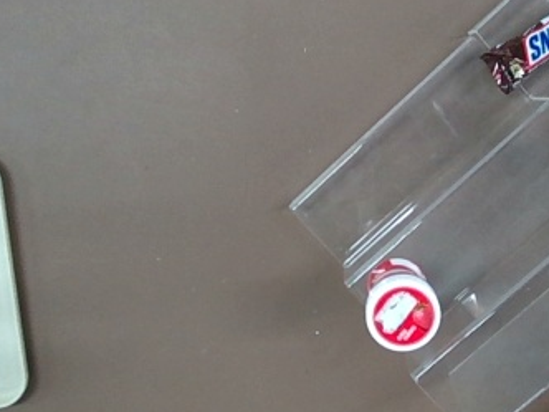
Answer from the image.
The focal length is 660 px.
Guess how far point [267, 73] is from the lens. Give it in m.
Measured from the camera, point [267, 73] is 0.616 meters away.
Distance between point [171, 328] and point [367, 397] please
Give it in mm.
The actual distance between point [171, 328] and point [367, 397] is close to 208 millimeters.
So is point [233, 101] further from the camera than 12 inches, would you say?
yes
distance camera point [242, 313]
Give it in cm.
The depth of point [242, 313] is 65.0 centimeters.
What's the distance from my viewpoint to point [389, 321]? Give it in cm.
Measured from the camera, point [389, 321] is 43.7 centimeters away.
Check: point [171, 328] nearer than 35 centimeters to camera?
no
